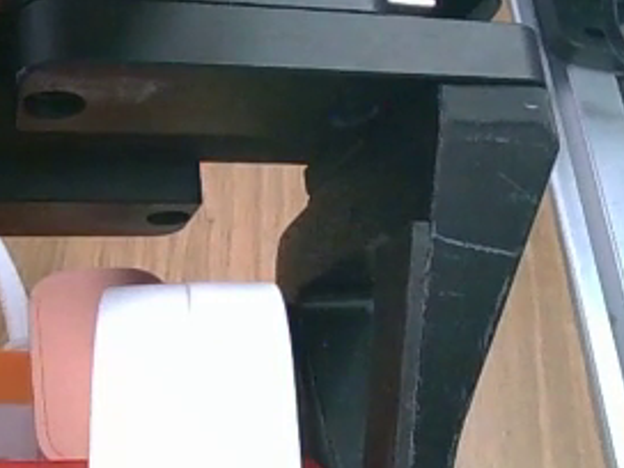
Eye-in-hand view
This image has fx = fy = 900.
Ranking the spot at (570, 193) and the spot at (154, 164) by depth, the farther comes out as the spot at (570, 193).
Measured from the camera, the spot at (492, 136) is 12 cm away.
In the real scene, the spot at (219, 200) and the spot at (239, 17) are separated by 18 cm, point to point.
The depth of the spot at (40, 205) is 14 cm.
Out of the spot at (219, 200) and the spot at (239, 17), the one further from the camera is the spot at (219, 200).
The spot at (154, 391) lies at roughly 8 cm from the camera.
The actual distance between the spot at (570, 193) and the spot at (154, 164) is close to 23 cm.
